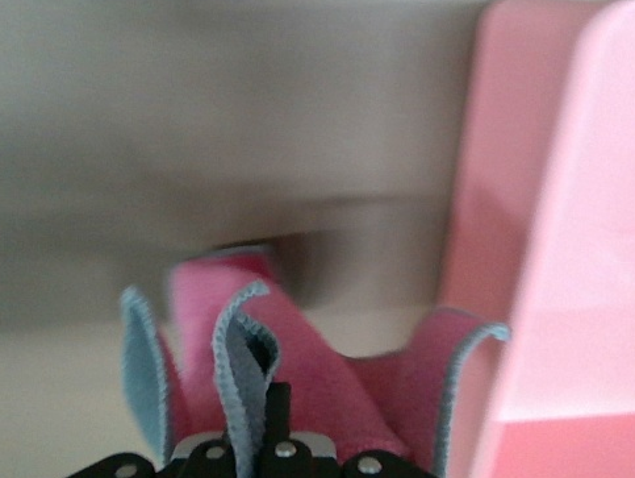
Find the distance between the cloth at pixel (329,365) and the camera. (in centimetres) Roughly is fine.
It's 17 cm away.
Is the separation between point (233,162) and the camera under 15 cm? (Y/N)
N
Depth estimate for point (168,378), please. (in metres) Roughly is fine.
Somewhere near 0.16 m.
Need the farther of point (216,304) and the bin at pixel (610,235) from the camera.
The bin at pixel (610,235), I'd say.
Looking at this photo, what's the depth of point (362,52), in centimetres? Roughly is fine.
It's about 25 cm away.
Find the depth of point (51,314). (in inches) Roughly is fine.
It's about 12 in away.
